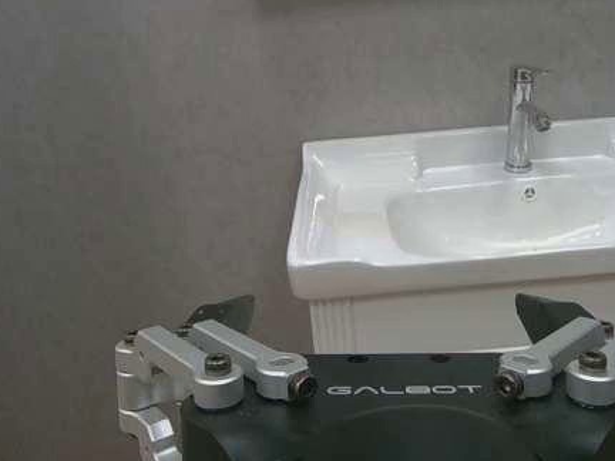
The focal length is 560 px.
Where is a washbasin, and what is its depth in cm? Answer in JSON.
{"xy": [403, 212], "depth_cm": 96.4}
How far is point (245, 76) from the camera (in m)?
1.030
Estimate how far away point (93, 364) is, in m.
1.210
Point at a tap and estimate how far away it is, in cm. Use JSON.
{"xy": [527, 115], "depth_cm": 97.6}
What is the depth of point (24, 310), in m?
1.163
